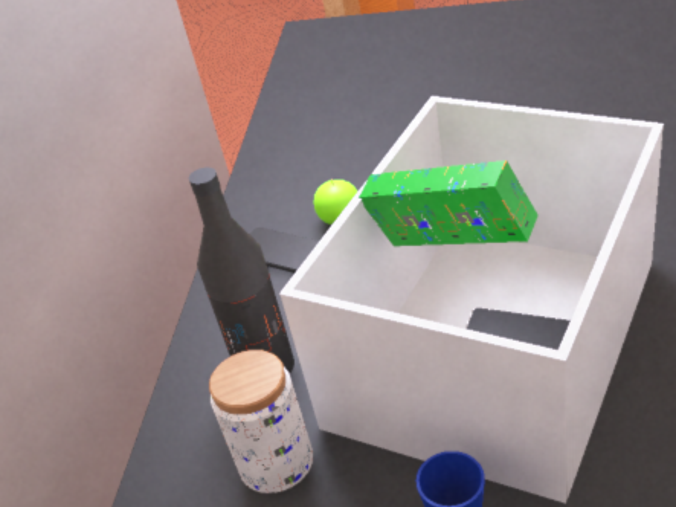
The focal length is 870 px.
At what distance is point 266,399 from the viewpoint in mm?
887

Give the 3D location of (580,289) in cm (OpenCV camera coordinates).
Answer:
(32.1, 4.7, 113.4)

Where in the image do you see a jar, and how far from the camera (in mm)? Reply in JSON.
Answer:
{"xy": [261, 420], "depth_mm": 895}

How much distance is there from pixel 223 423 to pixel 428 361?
0.227m

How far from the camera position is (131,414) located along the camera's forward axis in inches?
63.28

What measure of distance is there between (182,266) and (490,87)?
76.2 centimetres

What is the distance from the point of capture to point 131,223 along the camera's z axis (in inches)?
65.25

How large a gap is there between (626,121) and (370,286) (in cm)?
36.8

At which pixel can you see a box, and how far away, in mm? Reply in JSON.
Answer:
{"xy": [450, 205], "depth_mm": 937}

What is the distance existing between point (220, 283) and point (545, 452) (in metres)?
0.401

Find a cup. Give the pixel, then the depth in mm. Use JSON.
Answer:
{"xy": [452, 487], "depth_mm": 899}

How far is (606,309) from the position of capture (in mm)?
901

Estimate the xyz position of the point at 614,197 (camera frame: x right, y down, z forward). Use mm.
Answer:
(355, -72, 1102)

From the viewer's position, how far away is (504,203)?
2.939 feet

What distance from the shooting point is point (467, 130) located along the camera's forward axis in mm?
1146

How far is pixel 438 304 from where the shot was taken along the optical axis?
1.159m

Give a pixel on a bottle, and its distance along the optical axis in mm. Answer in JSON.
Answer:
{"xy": [237, 277], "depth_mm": 987}

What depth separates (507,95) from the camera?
1546 millimetres
